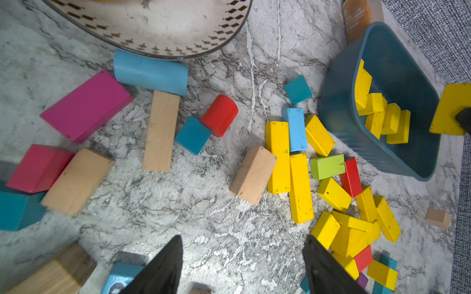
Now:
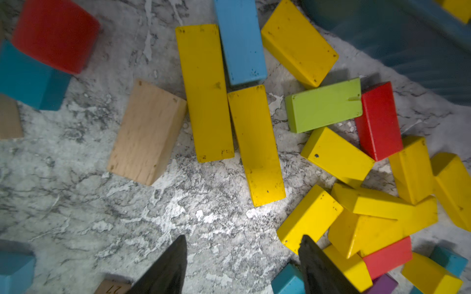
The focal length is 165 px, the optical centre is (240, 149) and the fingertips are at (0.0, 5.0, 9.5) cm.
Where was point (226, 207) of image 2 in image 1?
[278, 225]
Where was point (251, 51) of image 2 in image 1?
[301, 136]
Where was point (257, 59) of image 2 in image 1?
[303, 140]
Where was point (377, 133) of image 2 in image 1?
[352, 182]
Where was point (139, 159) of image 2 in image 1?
[255, 189]
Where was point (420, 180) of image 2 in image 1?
[370, 209]
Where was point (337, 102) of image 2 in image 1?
[335, 164]
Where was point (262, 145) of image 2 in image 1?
[304, 185]
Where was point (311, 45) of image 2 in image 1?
[324, 137]
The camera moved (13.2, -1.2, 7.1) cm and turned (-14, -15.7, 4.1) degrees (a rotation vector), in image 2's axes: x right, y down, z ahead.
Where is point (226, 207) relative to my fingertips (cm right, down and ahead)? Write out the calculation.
Same point in image 1: (278, 225)
Lens distortion: small
Without the rotation = (278, 225) rotated by (14, 15.7, -4.1) degrees = (329, 181)
Parallax in x = 329 - 226 = 103 px
Pixels from centre = 329 - 240 = 89 px
Depth = (focal length * move right - pixels from centre * move ahead) / parallax = (165 * 13.2 - 89 * 7.1) / 103 = (2178 - 631.9) / 103 = 1546.1 / 103 = 15.0 cm
Right of the camera ~ -1.2 cm
Down from the camera ~ 4.9 cm
Offset = (right, down, depth) - fingertips = (-1.2, 4.9, 15.0) - (0.0, 5.0, 9.5) = (-1.2, -0.1, 5.5) cm
Between the fingers? no
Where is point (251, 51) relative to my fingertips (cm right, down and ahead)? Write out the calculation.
Same point in image 1: (301, 136)
Lens distortion: small
Without the rotation = (301, 136) rotated by (14, 15.7, -4.1) degrees = (363, 80)
Parallax in x = 363 - 251 = 112 px
Pixels from centre = 363 - 240 = 123 px
Depth = (focal length * move right - pixels from centre * move ahead) / parallax = (165 * 13.2 - 123 * 7.1) / 112 = (2178 - 873.3) / 112 = 1304.7 / 112 = 11.6 cm
Right of the camera ~ 0.8 cm
Down from the camera ~ -6.5 cm
Offset = (right, down, depth) - fingertips = (0.8, -6.5, 11.6) - (0.0, 5.0, 9.5) = (0.8, -11.5, 2.1) cm
Between the fingers? no
